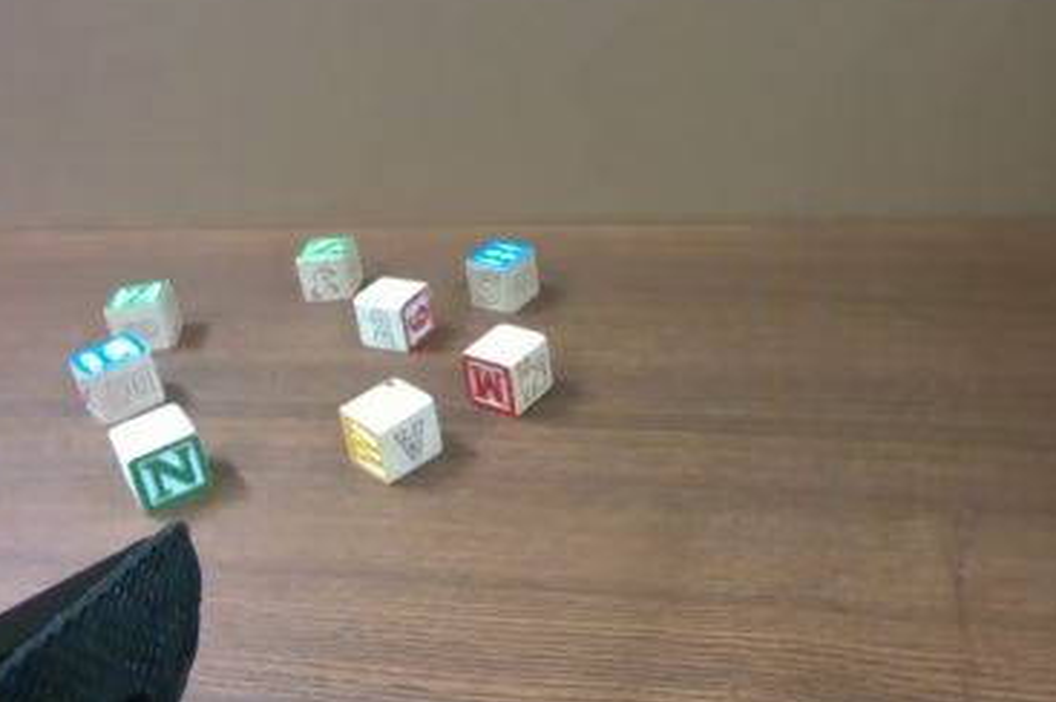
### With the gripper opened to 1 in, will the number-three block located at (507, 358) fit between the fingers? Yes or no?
no

